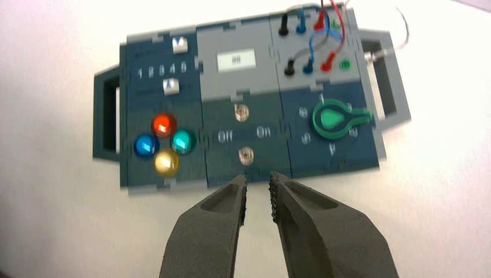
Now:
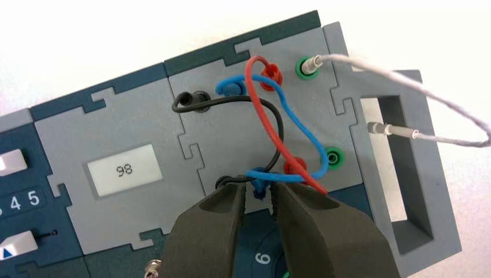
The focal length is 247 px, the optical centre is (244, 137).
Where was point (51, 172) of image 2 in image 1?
[197, 55]
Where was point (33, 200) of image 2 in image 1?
[183, 67]
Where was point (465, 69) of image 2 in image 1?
[425, 63]
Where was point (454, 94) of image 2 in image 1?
[419, 76]
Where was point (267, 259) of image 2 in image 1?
[305, 112]
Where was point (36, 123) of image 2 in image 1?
[197, 31]
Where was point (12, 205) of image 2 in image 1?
[171, 67]
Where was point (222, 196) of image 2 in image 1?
on the gripper
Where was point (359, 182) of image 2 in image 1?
[358, 79]
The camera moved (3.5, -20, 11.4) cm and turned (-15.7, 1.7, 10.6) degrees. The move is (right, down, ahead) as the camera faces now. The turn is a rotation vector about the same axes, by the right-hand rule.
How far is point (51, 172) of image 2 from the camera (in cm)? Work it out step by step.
In image 1: (197, 55)
Lens distortion: small
Corrected for the turn = (197, 55) rotated by (15.7, -1.7, -10.6) degrees = (159, -17)
Disparity in y = -17 - 172 = -189 px
Pixels from centre = -17 - 137 = -154 px
Depth = (focal length * move down - pixels from centre * move ahead) / disparity = (247 * (-20) - (-154) * 11.4) / (-189) = (-4940 - (-1755.6)) / (-189) = -3184.4 / (-189) = 16.8 cm
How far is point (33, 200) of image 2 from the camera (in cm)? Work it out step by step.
In image 1: (183, 67)
Lens distortion: small
Corrected for the turn = (183, 67) rotated by (15.7, -1.7, -10.6) degrees = (147, 1)
Disparity in y = 1 - 200 = -199 px
Pixels from centre = 1 - 137 = -136 px
Depth = (focal length * move down - pixels from centre * move ahead) / disparity = (247 * (-20) - (-136) * 11.4) / (-199) = (-4940 - (-1550.4)) / (-199) = -3389.6 / (-199) = 17.0 cm
